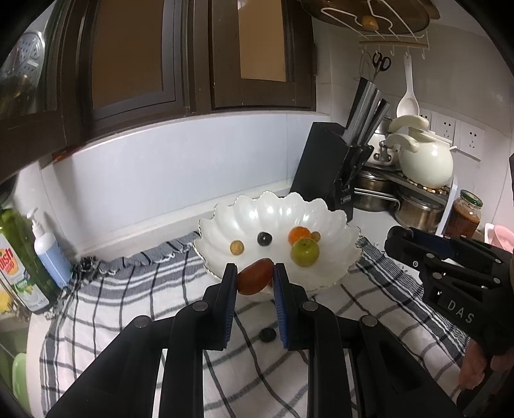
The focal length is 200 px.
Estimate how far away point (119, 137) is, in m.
0.285
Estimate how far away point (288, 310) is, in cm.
7.5
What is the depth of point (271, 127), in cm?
45.0
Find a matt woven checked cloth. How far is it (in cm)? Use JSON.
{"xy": [254, 379], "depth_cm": 17.7}
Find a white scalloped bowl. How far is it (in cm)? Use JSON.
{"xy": [272, 213], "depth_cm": 44.1}
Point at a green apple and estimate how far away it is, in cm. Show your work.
Pixel: (305, 249)
Opposite edges: (295, 262), (316, 241)
Span in pixels = √((316 - 295)² + (262 - 241)²) = 30 px
Physical span ≈ 4.9 cm
Distance = focal length × physical span / span in pixels = 200 × 4.9 / 30 = 32.7 cm
